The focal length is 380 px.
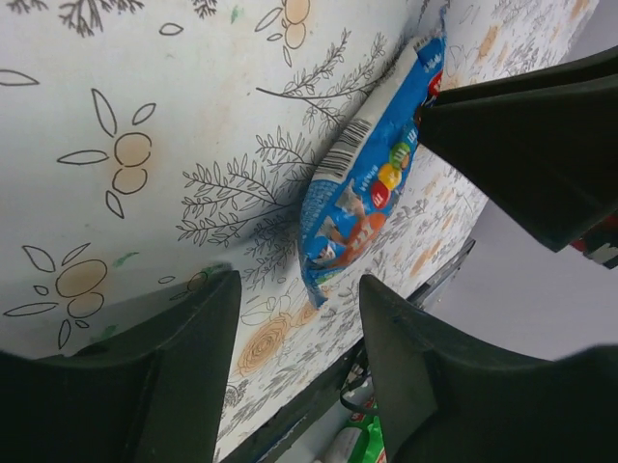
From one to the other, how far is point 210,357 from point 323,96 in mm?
95

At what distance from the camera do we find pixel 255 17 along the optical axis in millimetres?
97

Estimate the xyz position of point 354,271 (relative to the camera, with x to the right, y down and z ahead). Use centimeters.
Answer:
(3.7, 2.5, 26.4)

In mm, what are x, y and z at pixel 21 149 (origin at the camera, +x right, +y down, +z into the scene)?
(-54, -17, 73)

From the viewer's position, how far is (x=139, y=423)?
0.199 ft

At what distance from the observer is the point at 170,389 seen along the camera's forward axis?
7.1 cm

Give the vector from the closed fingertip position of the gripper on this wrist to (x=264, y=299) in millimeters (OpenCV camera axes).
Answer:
(-17, 13, 33)

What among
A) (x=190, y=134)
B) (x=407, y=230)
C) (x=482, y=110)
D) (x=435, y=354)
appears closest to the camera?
(x=435, y=354)

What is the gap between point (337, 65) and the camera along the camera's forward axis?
0.133 m

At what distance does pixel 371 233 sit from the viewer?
0.495 ft

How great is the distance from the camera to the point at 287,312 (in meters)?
0.211

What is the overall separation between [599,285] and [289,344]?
561mm

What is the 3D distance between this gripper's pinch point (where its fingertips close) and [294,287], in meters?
0.055

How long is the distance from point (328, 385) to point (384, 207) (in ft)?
0.968

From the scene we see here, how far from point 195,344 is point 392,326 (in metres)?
0.047

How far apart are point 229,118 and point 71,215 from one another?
0.159 ft

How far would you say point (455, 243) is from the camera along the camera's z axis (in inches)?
21.39

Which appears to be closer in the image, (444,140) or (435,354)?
(435,354)

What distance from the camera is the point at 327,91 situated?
0.448 ft

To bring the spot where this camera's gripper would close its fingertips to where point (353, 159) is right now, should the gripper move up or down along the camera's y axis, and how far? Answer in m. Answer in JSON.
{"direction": "up", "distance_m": 0.046}

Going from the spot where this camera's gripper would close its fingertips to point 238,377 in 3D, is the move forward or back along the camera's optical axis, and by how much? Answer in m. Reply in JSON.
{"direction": "forward", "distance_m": 0.058}

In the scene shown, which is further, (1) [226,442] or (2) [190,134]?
(1) [226,442]

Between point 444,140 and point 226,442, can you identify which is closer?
point 444,140

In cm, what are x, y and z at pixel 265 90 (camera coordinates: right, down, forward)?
(-1.1, -4.3, 11.3)

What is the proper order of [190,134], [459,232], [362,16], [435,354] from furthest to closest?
[459,232], [362,16], [190,134], [435,354]

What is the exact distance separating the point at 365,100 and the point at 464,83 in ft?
0.391

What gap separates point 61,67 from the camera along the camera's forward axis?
0.232 feet
